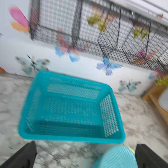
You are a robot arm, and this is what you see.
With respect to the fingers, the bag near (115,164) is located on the right.
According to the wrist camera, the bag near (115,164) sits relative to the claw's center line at 243mm down.
